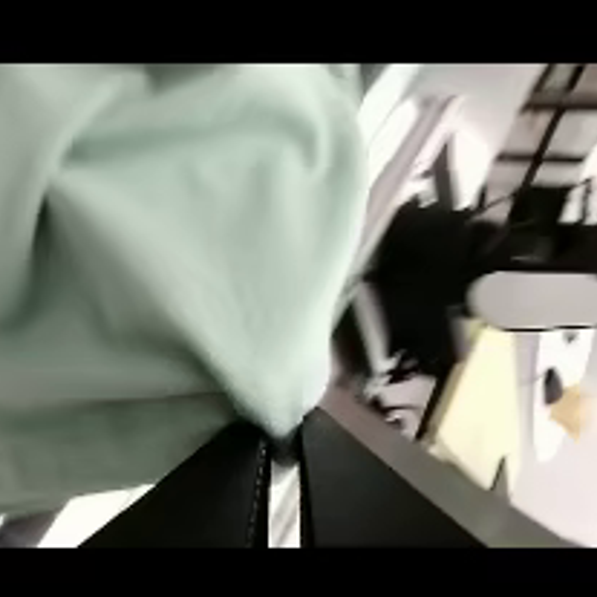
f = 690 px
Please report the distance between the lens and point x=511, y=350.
About 102.5 centimeters.

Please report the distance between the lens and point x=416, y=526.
About 10.3 centimeters.

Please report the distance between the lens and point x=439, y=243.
About 57.5 centimeters.

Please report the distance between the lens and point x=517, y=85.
About 91.6 centimeters.

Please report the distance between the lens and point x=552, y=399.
About 160.1 centimeters.

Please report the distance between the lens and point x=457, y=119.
About 70.3 centimeters.

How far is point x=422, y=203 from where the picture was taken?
About 62.8 centimeters.

